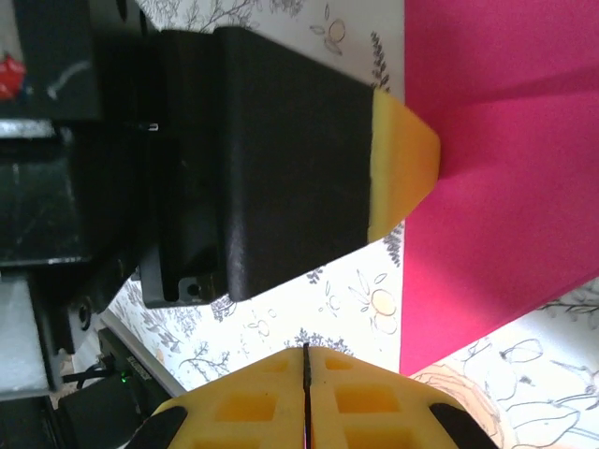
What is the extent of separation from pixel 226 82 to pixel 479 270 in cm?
8.9

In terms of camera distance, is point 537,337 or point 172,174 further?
point 537,337

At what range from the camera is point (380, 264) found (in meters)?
0.135

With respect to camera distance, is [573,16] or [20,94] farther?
[573,16]

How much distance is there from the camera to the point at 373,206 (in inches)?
3.35

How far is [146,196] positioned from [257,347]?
0.477 feet

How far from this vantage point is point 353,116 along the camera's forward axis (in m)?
0.079

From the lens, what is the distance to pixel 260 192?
0.254 feet

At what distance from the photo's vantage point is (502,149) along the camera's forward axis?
0.326ft

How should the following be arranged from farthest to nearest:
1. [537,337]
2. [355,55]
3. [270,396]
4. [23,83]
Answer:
[355,55] → [537,337] → [270,396] → [23,83]

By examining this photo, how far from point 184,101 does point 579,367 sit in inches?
4.65

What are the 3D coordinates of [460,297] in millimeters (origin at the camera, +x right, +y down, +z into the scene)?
(50, 23, 115)

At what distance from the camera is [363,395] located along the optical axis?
0.232 feet

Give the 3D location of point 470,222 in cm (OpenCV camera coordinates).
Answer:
(5.0, -0.1, 10.9)

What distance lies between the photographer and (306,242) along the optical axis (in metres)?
0.083

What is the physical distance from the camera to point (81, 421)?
301 mm

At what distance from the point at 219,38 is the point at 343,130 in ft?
0.101

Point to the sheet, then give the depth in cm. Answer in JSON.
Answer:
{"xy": [505, 187], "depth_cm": 10.1}
